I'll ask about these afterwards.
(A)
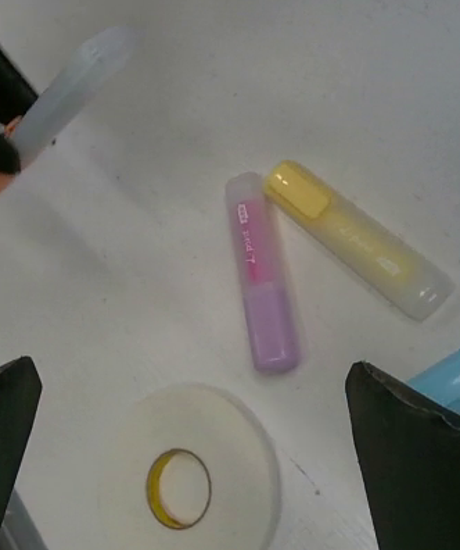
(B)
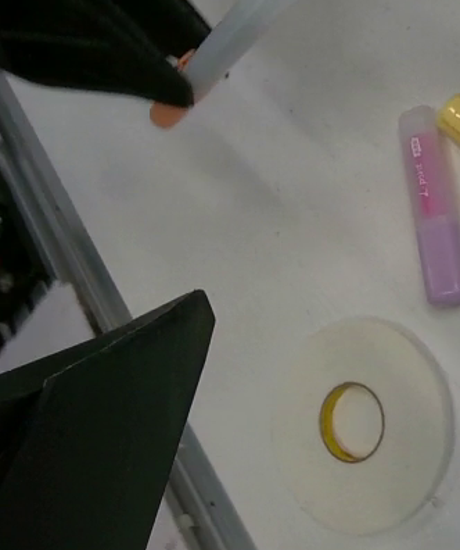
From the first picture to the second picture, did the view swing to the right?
No.
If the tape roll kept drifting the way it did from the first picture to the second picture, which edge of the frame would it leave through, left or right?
Right.
